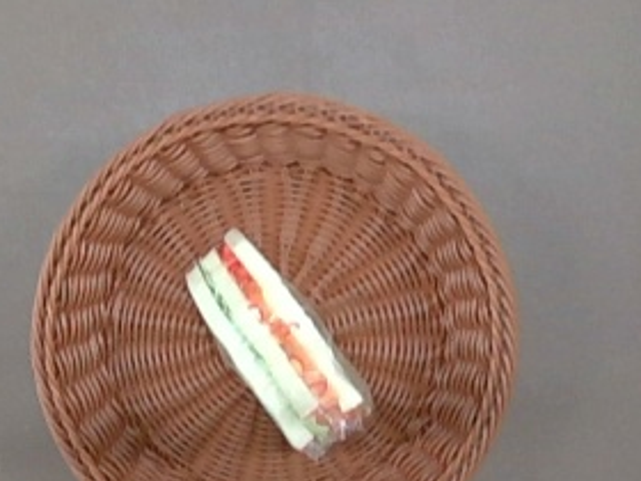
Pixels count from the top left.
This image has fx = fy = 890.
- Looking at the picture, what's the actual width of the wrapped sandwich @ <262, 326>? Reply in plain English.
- Probably around 51 millimeters.
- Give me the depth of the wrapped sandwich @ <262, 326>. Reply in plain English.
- Somewhere near 501 millimeters.
